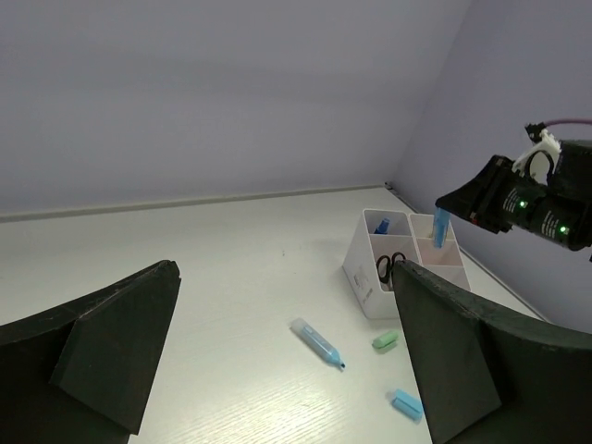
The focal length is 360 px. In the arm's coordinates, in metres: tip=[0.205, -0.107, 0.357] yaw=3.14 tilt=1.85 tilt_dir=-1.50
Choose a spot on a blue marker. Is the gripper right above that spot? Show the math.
Blue marker: pixel (305, 332)
Spot straight below the gripper: below the picture
Offset right in the picture ≈ 0.101 m
Offset up in the picture ≈ 0.253 m
Picture right, in the arm's axes = (cos(yaw), sin(yaw)) = (cos(3.14), sin(3.14)) = (-1.000, 0.002)
Picture up, in the arm's axes = (-sin(yaw), cos(yaw)) = (-0.002, -1.000)
Move = offset right · picture right + offset up · picture up = 0.101 · (-1.000, 0.002) + 0.253 · (-0.002, -1.000) = (-0.102, -0.253) m
New position = tip + move = (0.205, -0.107) + (-0.102, -0.253) = (0.103, -0.360) m
Distance to move = √((-0.102)² + (-0.253)²) = 0.273 m
Lined up (within 0.02 m)? 0.273 ≥ 0.02, so no
